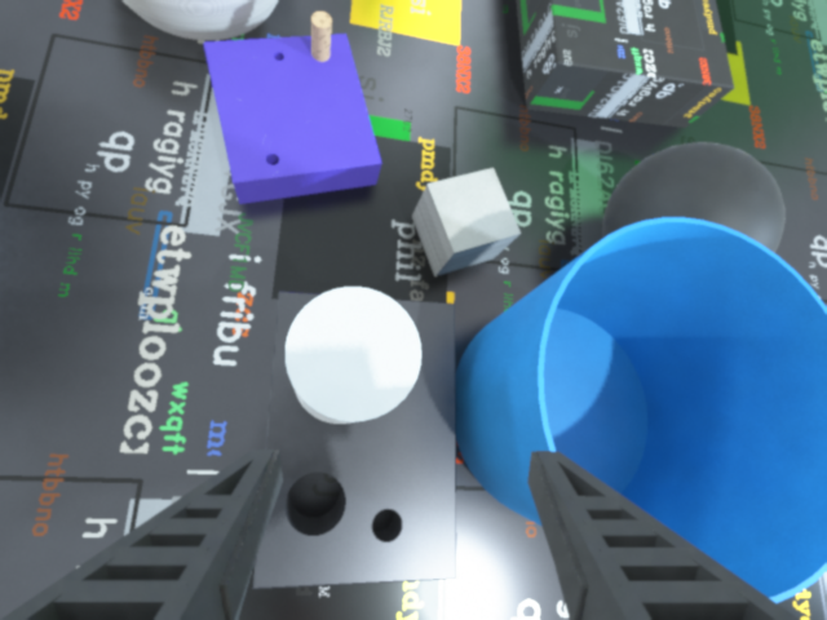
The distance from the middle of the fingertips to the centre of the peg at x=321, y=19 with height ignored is 163 mm.
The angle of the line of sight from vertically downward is 18°.
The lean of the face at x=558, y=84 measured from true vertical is 0°.
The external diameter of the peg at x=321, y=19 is 8 mm.
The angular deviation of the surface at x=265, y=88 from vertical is 90°.
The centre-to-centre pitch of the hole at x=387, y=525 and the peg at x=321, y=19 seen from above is 188 mm.
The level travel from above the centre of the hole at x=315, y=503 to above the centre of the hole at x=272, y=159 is 128 mm.
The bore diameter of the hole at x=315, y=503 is 19 mm.
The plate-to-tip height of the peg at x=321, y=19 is 18 mm.
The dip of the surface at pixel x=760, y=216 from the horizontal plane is 21°.
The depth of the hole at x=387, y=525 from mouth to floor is 19 mm.
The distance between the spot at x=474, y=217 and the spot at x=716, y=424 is 120 mm.
